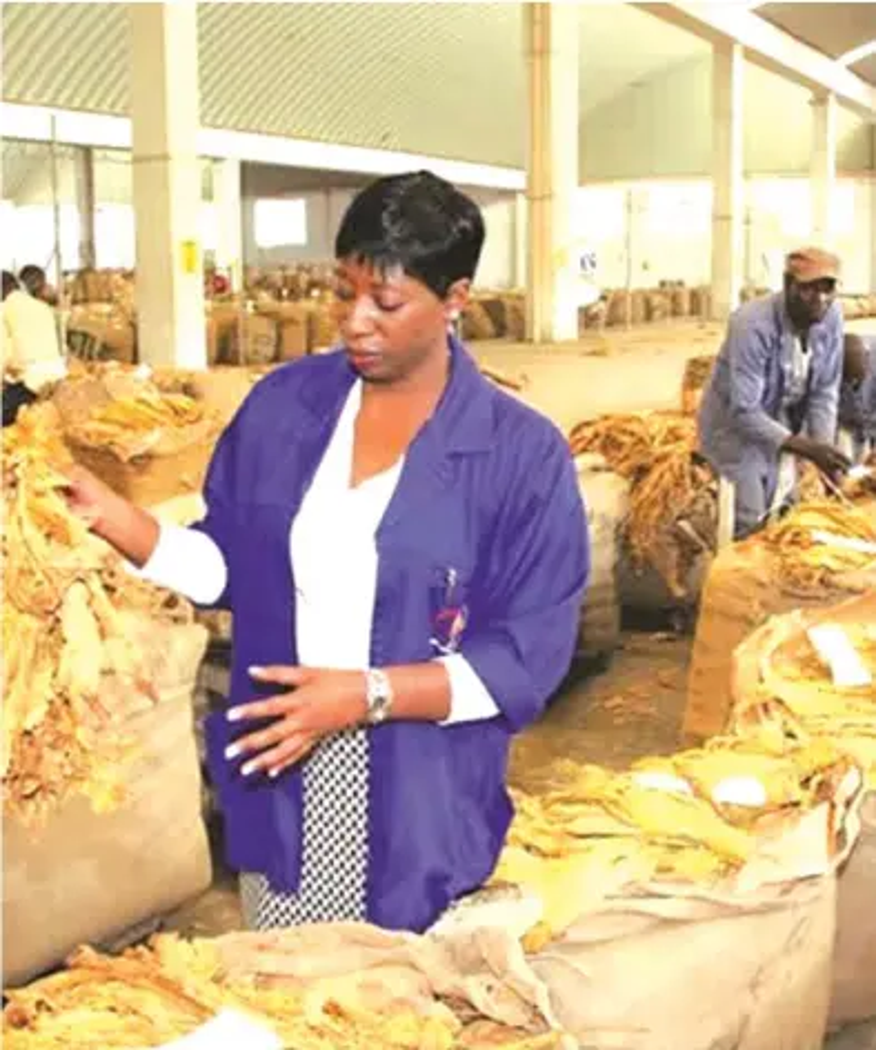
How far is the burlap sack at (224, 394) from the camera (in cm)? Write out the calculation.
Endpoints: (191, 374), (263, 374)
True size ≈ 30.0 cm
Size in pixels = 263 - 191 = 72 px
Focal length ≈ 1730 px
Depth = focal length * true size / size in pixels = 1730 * 30.0 / 72 = 720.8 cm
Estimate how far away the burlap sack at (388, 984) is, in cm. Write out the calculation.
Endpoints: (223, 979), (538, 979)
True size ≈ 35.0 cm
Size in pixels = 538 - 223 = 315 px
Depth = focal length * true size / size in pixels = 1730 * 35.0 / 315 = 192.2 cm
